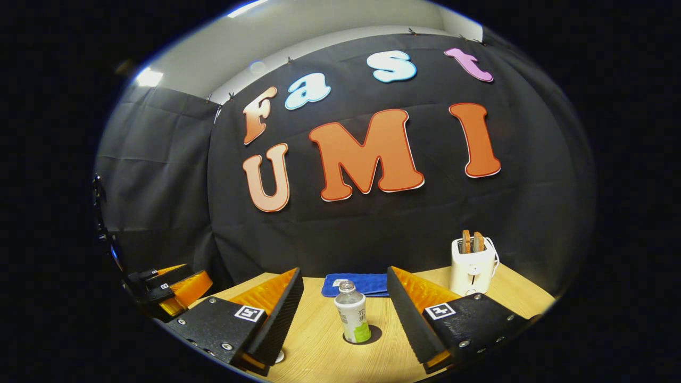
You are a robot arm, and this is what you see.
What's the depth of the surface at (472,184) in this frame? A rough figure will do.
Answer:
440 mm or so.
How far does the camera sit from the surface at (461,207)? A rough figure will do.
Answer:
The depth is 461 mm.
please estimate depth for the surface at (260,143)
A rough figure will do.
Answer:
Close to 706 mm.
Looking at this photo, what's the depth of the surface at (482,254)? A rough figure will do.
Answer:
Estimated at 302 mm.
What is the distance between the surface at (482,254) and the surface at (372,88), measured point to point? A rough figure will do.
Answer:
Close to 710 mm.
